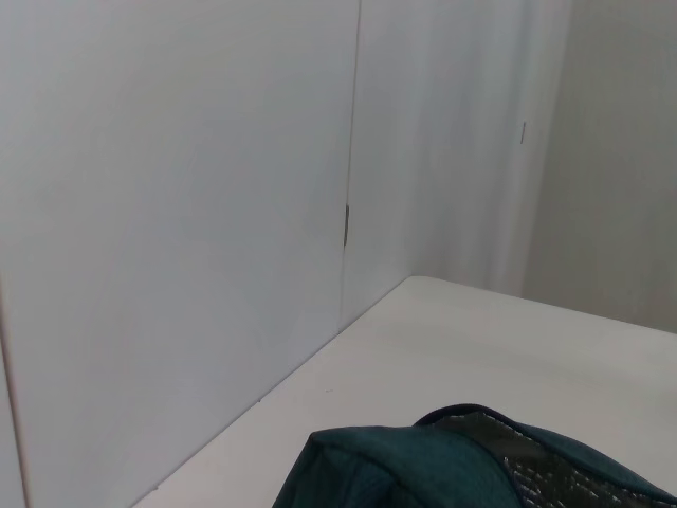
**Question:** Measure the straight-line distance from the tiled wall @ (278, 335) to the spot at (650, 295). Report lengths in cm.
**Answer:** No tiled wall visible

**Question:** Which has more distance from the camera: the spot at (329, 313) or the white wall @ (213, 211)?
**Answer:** The spot at (329, 313)

